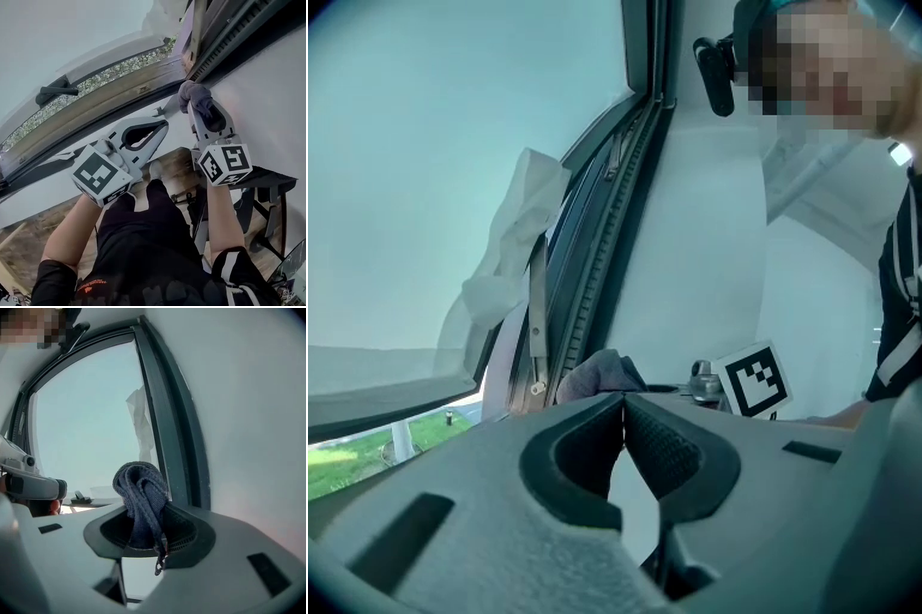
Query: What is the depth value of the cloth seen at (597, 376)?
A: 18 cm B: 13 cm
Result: A
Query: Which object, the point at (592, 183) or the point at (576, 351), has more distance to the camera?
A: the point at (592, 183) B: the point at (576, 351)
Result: A
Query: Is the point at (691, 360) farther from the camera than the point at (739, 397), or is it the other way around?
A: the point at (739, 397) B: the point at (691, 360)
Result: B
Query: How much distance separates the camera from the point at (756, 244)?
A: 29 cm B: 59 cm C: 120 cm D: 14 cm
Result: A
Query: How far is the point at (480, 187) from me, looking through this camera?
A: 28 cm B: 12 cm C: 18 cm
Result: C
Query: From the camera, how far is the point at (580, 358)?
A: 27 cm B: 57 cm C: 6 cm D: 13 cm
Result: A
